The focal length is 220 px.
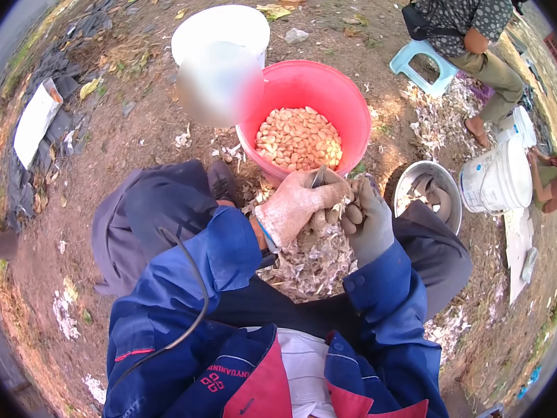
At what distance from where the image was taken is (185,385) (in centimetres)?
14.3

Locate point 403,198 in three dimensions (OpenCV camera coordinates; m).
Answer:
(0.499, -0.039, 0.756)

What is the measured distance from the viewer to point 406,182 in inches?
29.55

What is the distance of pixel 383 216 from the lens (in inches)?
12.15

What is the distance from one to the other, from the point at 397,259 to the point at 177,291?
1.114 feet

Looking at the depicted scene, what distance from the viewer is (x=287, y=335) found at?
1.039 ft

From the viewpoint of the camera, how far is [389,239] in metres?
0.31

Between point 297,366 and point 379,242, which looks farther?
point 379,242

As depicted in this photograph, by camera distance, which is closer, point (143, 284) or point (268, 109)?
point (143, 284)

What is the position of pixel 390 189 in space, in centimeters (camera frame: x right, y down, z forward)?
(44.3, -7.3, 76.9)

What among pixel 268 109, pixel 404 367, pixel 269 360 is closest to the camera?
pixel 269 360

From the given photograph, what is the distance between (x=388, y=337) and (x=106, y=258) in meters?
0.76

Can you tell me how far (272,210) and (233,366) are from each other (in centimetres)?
20.8

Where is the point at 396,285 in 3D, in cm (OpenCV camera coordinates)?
(19.2, 12.5, 29.5)

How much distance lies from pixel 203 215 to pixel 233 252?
128 mm

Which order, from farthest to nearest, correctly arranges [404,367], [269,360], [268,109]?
[268,109]
[404,367]
[269,360]

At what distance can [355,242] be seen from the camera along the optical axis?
34.5cm

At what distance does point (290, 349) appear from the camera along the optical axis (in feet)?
0.92

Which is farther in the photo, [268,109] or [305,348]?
[268,109]

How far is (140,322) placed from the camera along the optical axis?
209 mm

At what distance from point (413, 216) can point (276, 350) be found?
0.51 metres

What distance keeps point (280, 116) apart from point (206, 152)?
33.1 centimetres

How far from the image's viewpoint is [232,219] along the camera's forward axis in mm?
315
